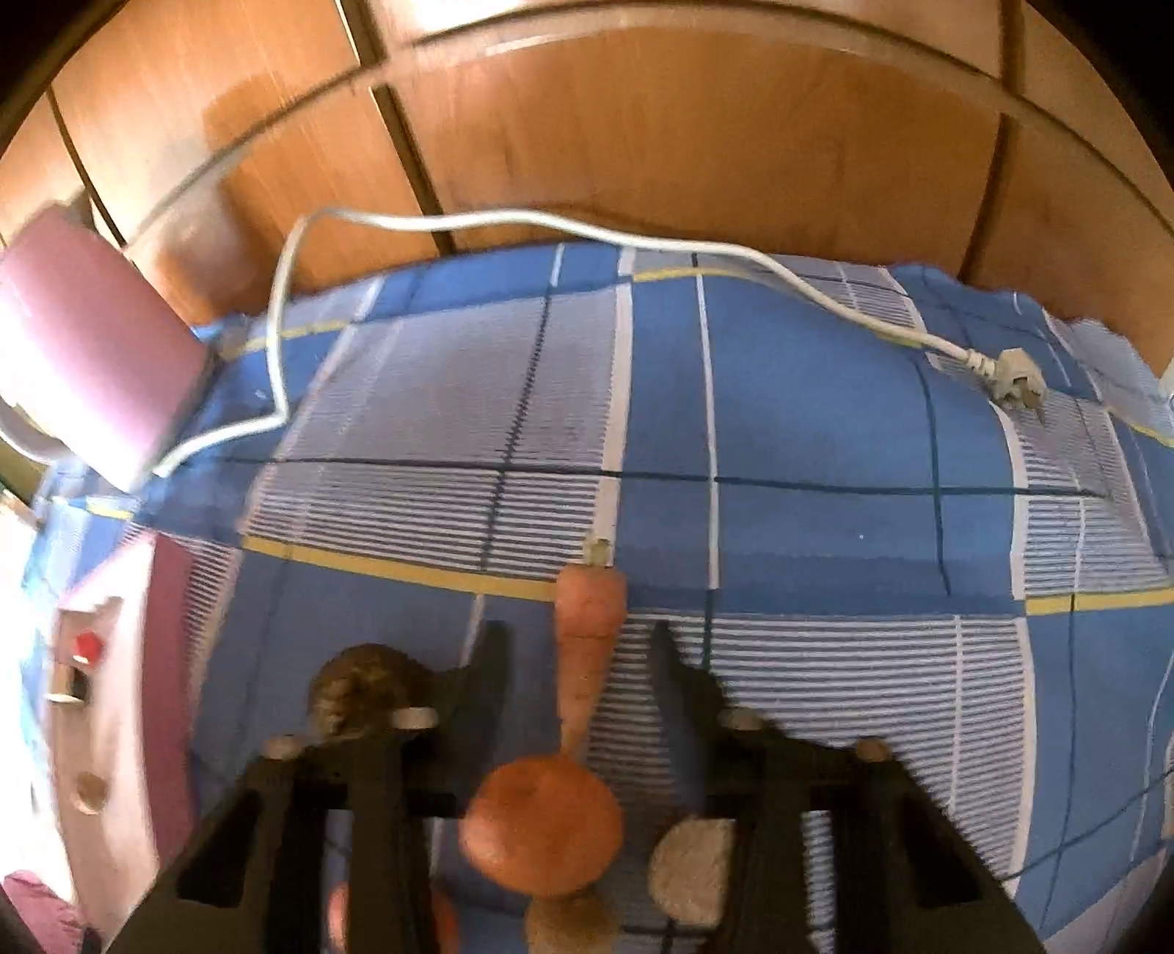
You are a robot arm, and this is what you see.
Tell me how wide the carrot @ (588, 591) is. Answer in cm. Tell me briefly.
Just about 1.6 centimetres.

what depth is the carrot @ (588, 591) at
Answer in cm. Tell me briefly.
About 12.7 centimetres.

